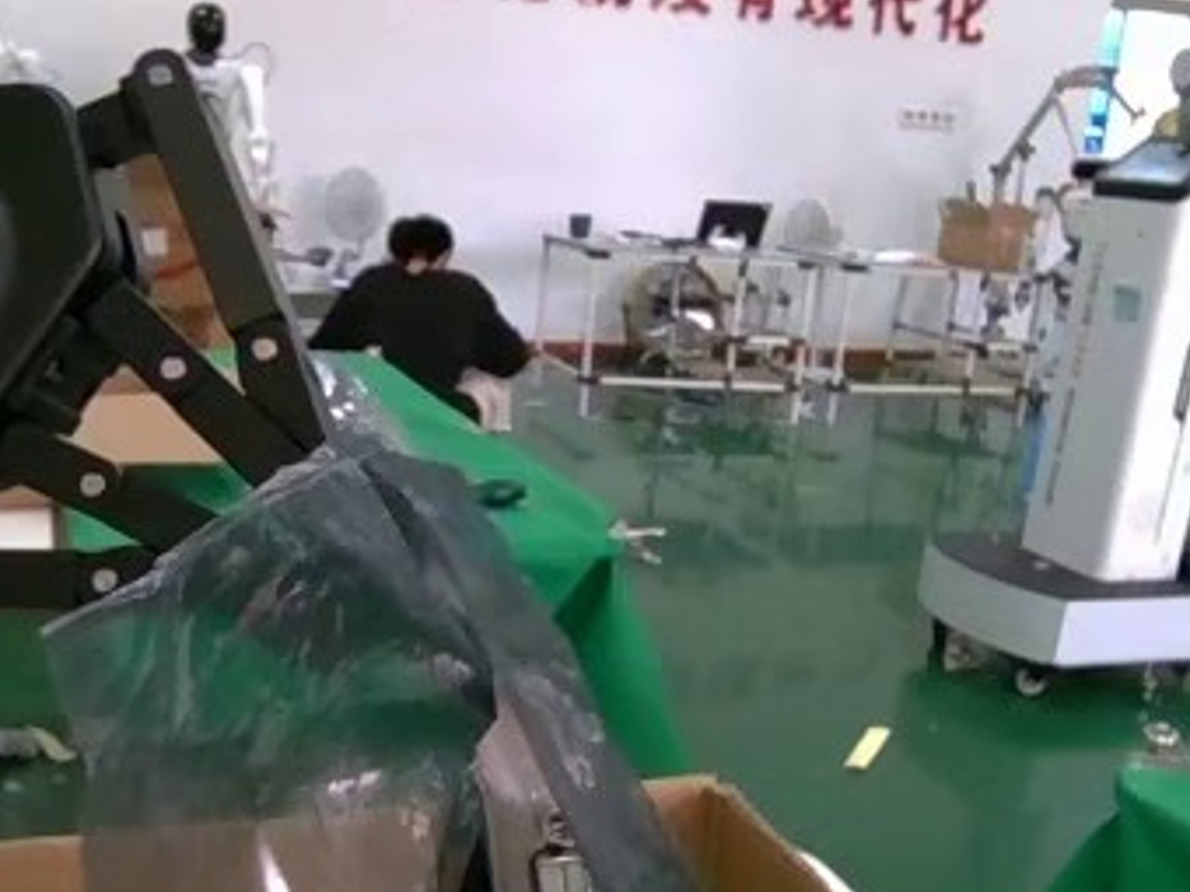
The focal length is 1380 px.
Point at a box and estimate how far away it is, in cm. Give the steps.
Position in the image: (985, 239)
Opposite edges: (939, 232), (1030, 240)
Size in the image = sqrt((1030 - 939)**2 + (240 - 232)**2) = 91 px
Real size ~ 36.4 cm
Distance from the camera = focal length * real size / size in the image = 1380 * 36.4 / 91 = 552.0 cm
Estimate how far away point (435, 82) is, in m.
5.489
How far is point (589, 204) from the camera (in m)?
5.699
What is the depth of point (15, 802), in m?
2.301
